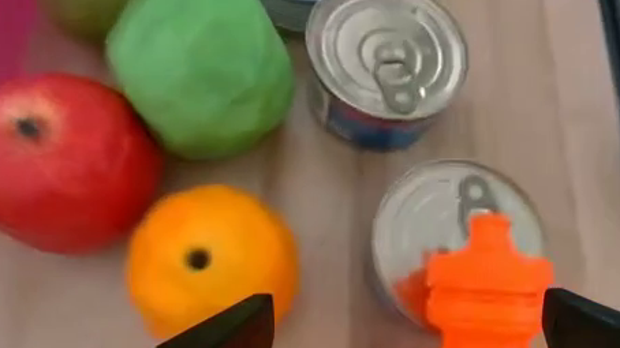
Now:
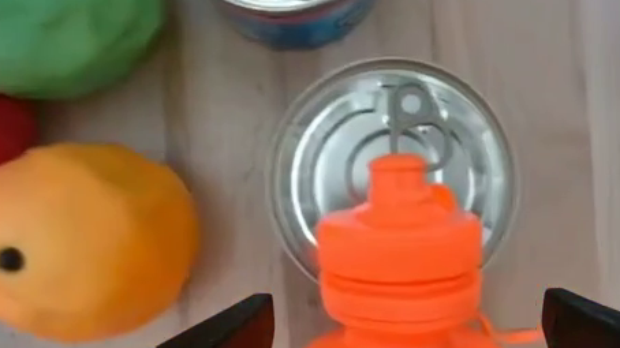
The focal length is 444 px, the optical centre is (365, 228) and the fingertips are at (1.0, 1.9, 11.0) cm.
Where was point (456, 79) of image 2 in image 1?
[507, 179]
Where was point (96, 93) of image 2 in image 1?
[220, 160]
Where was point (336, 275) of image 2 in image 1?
[448, 288]
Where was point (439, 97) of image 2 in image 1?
[495, 189]
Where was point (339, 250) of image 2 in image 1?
[456, 270]
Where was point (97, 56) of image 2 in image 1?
[253, 130]
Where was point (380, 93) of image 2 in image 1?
[453, 182]
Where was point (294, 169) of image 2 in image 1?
[390, 227]
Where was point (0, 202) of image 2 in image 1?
[193, 215]
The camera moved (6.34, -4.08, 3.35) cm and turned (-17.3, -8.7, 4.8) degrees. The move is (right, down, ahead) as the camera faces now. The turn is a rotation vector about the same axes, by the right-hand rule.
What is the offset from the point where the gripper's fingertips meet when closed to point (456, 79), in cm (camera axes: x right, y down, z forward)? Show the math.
Same point in image 1: (507, 179)
Lens distortion: small
With the camera's turn undone = (507, 179) rotated by (17.3, 8.7, -4.8) degrees = (592, 8)
Shift in x = 592 - 456 = 136 px
Pixels from centre = 592 - 365 = 227 px
Depth = (focal length × move right - pixels from centre × move ahead) / shift = (444 × 6.34 - 227 × 3.35) / 136 = (2814.96 - 760.45) / 136 = 2054.51 / 136 = 15.1 cm
Right of the camera = (x - centre x) × depth / focal length = (456 - 365) × 15.1 / 444 = 3.1 cm
Down from the camera = (y - centre y) × depth / focal length = (79 - 228) × 15.1 / 444 = -5.1 cm
From the fingertips = (right, down, depth) - fingertips = (3.1, -5.1, 15.1) - (1.0, 1.9, 11.0) = (2.1, -7.0, 4.1) cm
Between the fingers? no
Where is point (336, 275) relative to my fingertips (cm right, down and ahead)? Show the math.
Same point in image 1: (448, 288)
Lens distortion: small
With the camera's turn undone = (448, 288) rotated by (17.3, 8.7, -4.8) degrees = (521, 142)
Shift in x = 521 - 336 = 185 px
Pixels from centre = 521 - 365 = 156 px
Depth = (focal length × move right - pixels from centre × move ahead) / shift = (444 × 6.34 - 156 × 3.35) / 185 = (2814.96 - 522.6) / 185 = 2292.36 / 185 = 12.4 cm
Right of the camera = (x - centre x) × depth / focal length = (336 - 365) × 12.4 / 444 = -0.8 cm
Down from the camera = (y - centre y) × depth / focal length = (275 - 228) × 12.4 / 444 = 1.3 cm
From the fingertips = (right, down, depth) - fingertips = (-0.8, 1.3, 12.4) - (1.0, 1.9, 11.0) = (-1.8, -0.6, 1.4) cm
Between the fingers? no
